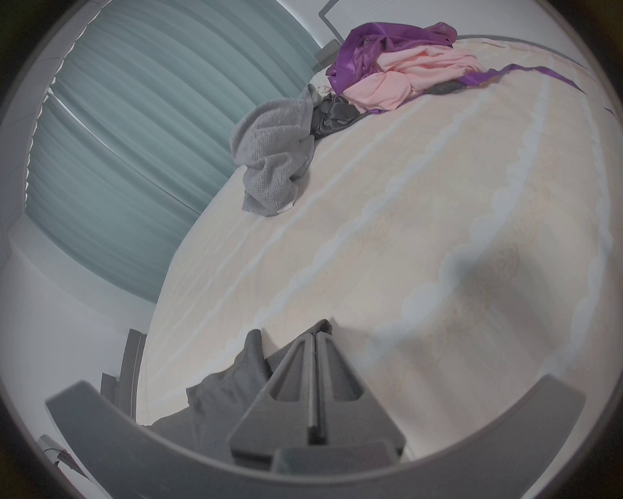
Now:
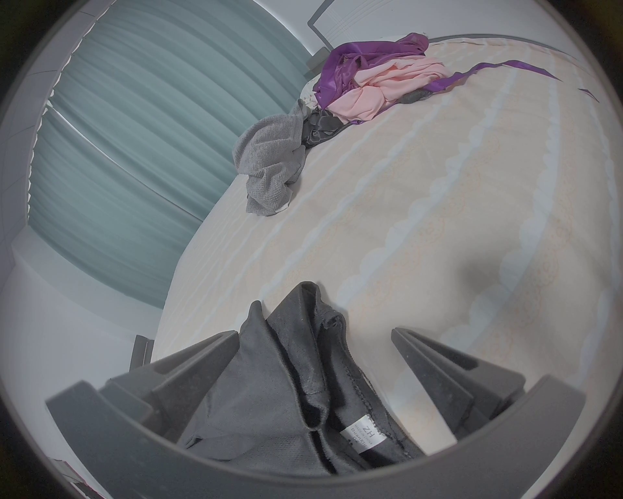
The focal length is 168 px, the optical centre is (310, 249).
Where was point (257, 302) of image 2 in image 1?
[255, 332]
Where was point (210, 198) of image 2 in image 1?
[208, 190]
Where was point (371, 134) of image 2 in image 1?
[398, 124]
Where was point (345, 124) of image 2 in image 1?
[362, 113]
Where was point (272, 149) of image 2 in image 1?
[276, 136]
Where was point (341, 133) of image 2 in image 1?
[358, 123]
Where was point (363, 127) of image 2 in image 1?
[387, 116]
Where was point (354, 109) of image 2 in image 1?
[375, 96]
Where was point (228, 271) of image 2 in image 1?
[219, 279]
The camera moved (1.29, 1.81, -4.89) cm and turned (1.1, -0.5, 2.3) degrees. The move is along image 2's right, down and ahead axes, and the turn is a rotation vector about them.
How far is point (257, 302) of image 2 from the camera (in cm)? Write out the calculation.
In image 1: (255, 332)
Lens distortion: too large to triangulate
Estimated depth ≈ 18.5 cm
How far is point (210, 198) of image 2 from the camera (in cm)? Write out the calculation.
In image 1: (208, 190)
Lens distortion: too large to triangulate
Estimated depth ≈ 132.4 cm
